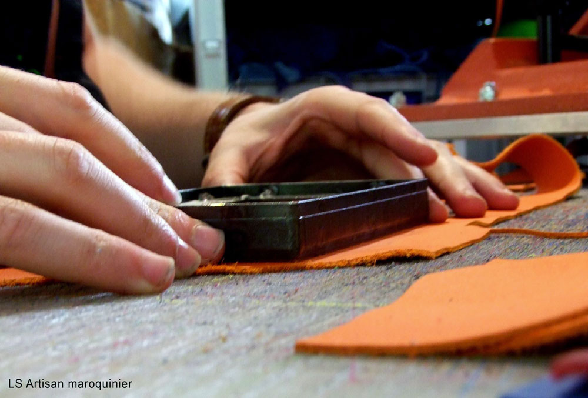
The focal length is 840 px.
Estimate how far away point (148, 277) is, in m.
0.276
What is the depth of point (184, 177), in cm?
54.3
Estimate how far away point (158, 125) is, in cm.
54.9
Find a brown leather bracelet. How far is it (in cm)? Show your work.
Pixel: (227, 118)
Endpoints: (202, 161), (260, 95)
Size in pixels = √((260 - 202)² + (161 - 95)²) = 88 px
Actual size ≈ 5.2 cm
Distance = focal length · actual size / size in pixels = 840 · 5.2 / 88 = 49.6 cm
